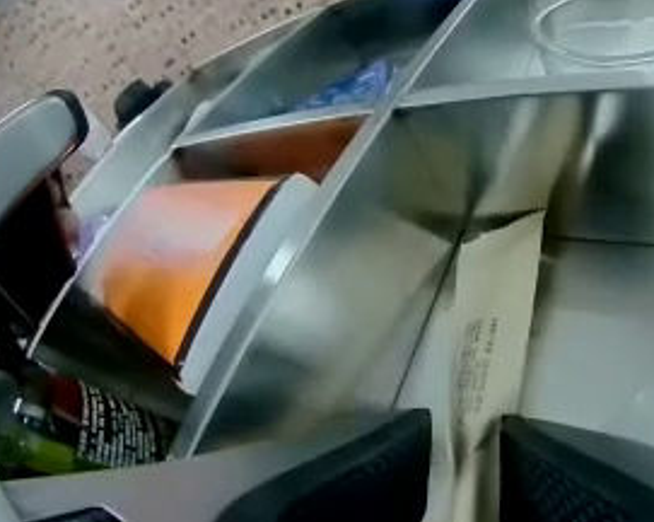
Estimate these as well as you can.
the camera and pixel x=131, y=73 less than 8 ft apart? Answer yes or no.
no
How much is the distance from pixel x=158, y=68 to pixel x=201, y=13, in feet? Reply in plain English.
Around 2.2 ft, point to point.
Could you work out the distance between pixel x=184, y=66 and pixel x=266, y=22, in feet? Reply in plain English.
Around 2.9 ft.
What distance separates pixel x=266, y=22 from the camera, in feet? Reply in plain English.
The camera is 10.3 ft from pixel x=266, y=22.
the depth at pixel x=201, y=13, in feet? Reply in plain English.
That's 10.0 ft.
Need depth of pixel x=184, y=66 from the camera. Use feet. Reply in plain English.
The camera is 11.0 ft from pixel x=184, y=66.
What's the depth to pixel x=158, y=68, in feet? Reply in plain English.
Around 11.0 ft.
